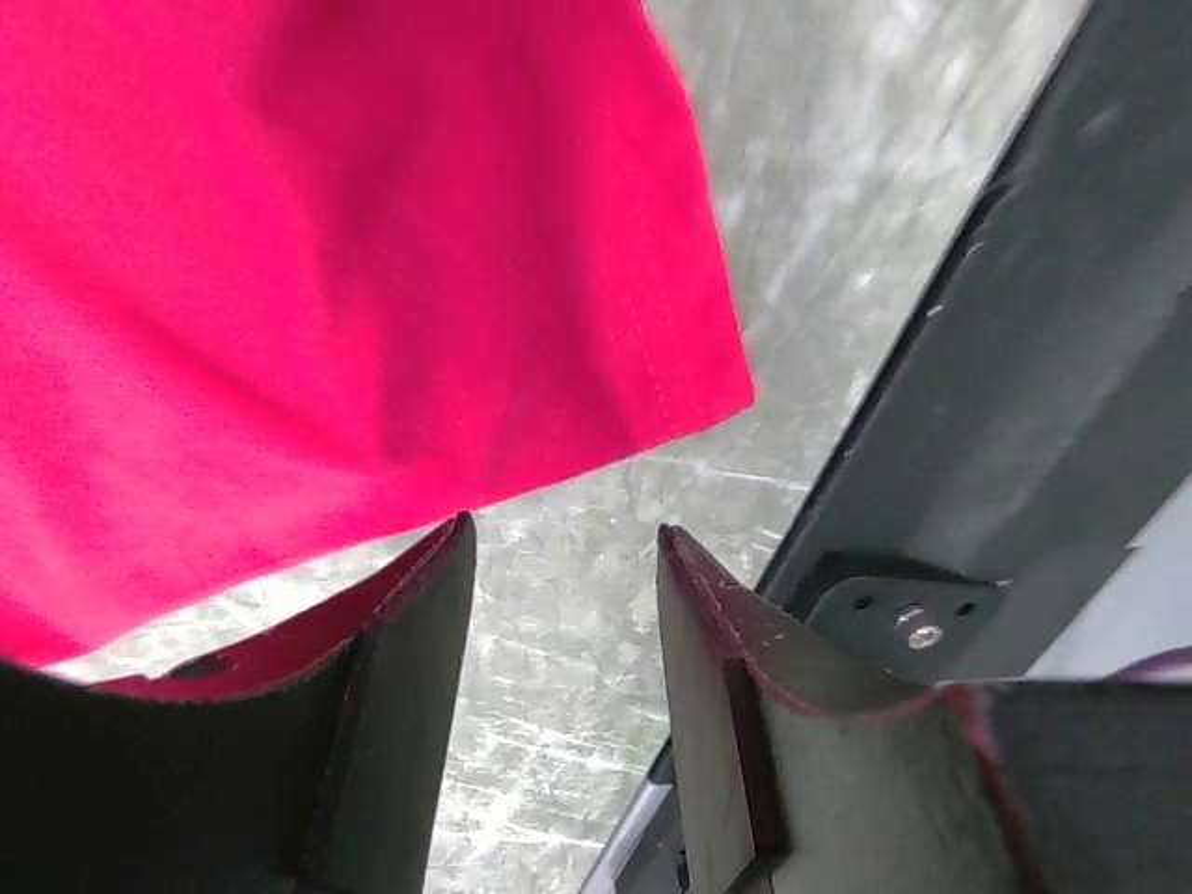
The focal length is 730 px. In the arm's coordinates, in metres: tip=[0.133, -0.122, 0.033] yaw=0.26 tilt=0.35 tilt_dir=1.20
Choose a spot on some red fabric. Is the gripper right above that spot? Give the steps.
Red fabric: at (362, 269)
Spot straight below the gripper: (550, 481)
Offset right in the picture ≈ -0.032 m
Offset up in the picture ≈ 0.053 m
Picture right, in the arm's axes = (cos(yaw), sin(yaw)) = (cos(0.26), sin(0.26)) = (0.966, 0.257)
Picture up, in the arm's axes = (-sin(yaw), cos(yaw)) = (-0.257, 0.966)
Move = offset right × picture right + offset up × picture up = -0.032 × (0.966, 0.257) + 0.053 × (-0.257, 0.966) = (-0.045, 0.043) m
Goal = tip + move = (0.133, -0.122) + (-0.045, 0.043) = (0.088, -0.079) m
Distance to move = √((-0.045)² + 0.043²) = 0.062 m
Lined up (within 0.02 m)? 0.062 ≥ 0.02, so no
